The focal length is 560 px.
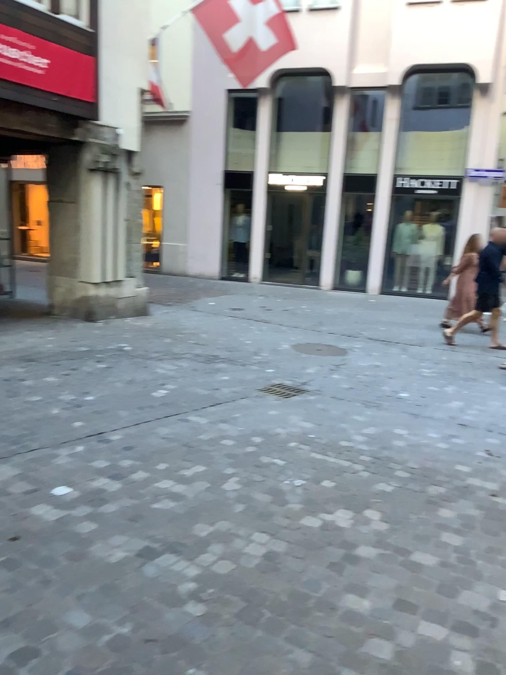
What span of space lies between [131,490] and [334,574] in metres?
1.15

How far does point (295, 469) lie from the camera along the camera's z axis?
11.0 ft

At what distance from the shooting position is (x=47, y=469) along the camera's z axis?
10.1 feet

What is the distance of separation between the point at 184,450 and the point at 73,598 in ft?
5.07

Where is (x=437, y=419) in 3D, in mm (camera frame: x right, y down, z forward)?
(1552, 746, 4680)

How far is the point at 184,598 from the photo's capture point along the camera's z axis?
2.05m

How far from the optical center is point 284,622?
1962 millimetres

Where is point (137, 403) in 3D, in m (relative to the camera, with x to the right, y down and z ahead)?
(-0.91, 0.58, 4.41)

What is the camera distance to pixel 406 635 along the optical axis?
1.95 m

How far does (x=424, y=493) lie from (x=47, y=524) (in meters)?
2.03

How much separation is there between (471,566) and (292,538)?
0.78 meters

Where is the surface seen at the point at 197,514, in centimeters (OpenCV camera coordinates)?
(-26, 89, 270)

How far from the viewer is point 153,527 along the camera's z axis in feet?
8.32

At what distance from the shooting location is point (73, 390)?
15.1 ft

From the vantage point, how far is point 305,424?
4.25 metres

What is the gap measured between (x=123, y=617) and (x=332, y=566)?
2.89 ft

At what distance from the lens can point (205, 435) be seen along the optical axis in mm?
3840
